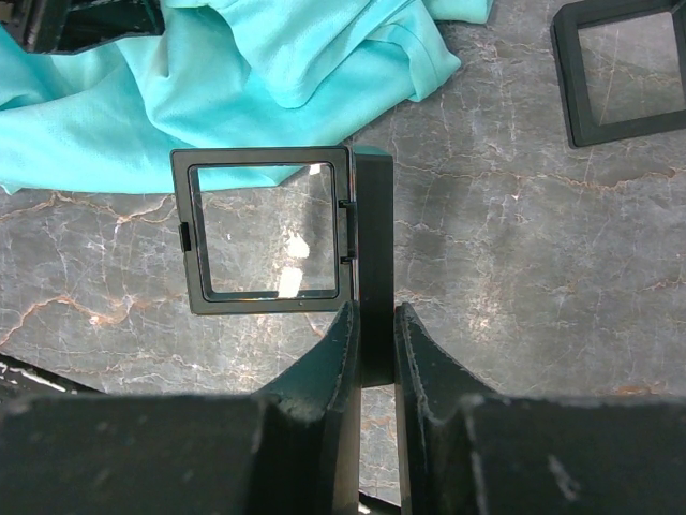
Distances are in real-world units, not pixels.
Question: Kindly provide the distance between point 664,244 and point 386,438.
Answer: ~0.189 m

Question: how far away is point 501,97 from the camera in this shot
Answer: ~0.248 m

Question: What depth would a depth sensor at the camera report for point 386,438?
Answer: ~0.270 m

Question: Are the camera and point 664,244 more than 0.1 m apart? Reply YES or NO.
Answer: YES

